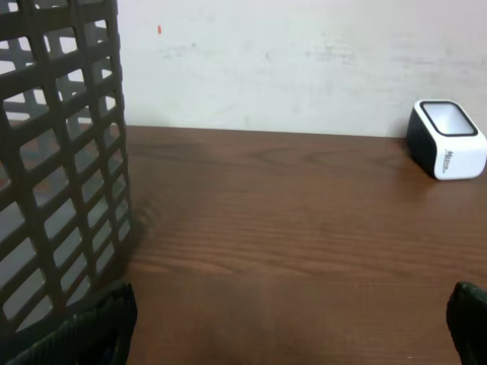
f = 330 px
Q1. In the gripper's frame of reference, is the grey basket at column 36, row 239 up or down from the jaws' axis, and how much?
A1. Go 1.3 in down.

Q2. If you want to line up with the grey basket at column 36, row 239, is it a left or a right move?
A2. Left.

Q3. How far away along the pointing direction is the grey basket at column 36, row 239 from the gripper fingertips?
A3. 2.9 in ahead.

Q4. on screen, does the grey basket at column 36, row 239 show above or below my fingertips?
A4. In the image, the grey basket at column 36, row 239 is above the fingertips.

